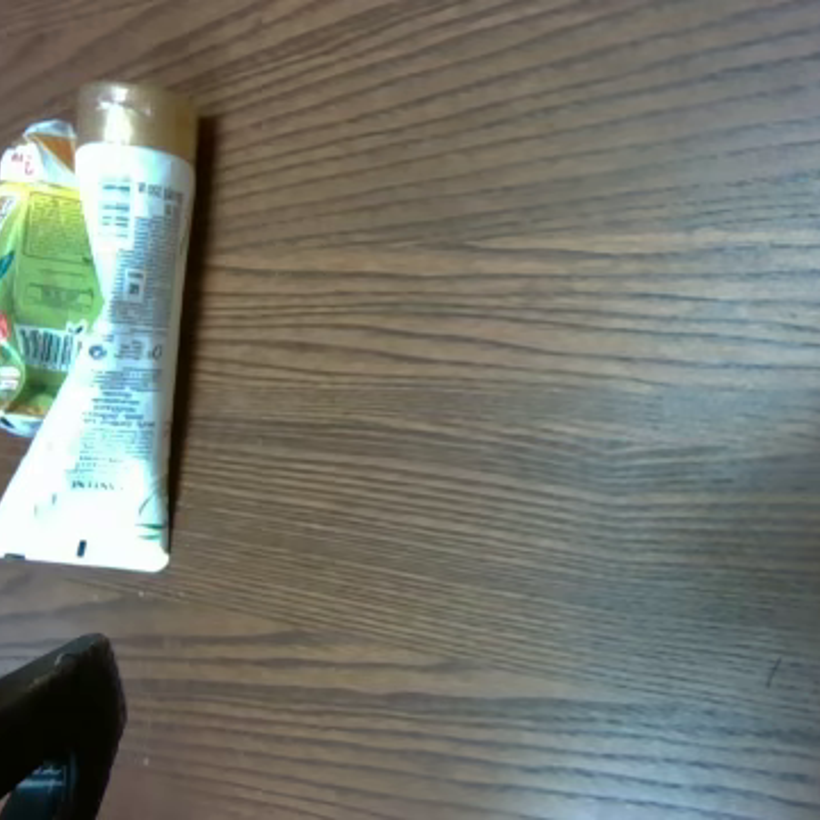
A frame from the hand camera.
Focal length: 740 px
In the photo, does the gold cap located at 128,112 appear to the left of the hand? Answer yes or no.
Yes.

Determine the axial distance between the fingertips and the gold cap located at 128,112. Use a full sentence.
Only counting the approach direction, the gold cap located at 128,112 is forward of the fingertip plane by 24.7 cm.

